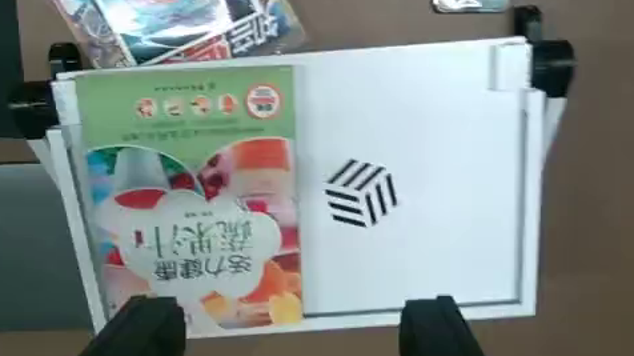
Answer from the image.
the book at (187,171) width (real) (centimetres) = 18.7
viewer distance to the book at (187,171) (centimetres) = 44.1
